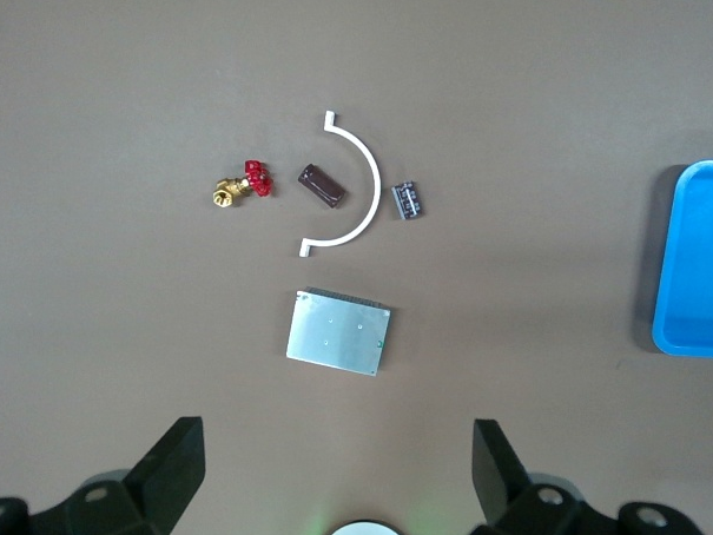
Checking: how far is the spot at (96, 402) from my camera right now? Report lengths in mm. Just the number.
716

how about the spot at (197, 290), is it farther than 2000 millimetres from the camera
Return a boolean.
false

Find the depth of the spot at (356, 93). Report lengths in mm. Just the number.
615

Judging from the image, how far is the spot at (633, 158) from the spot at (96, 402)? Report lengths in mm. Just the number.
866

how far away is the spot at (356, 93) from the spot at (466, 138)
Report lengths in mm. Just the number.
160

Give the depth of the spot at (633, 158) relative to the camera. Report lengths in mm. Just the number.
604

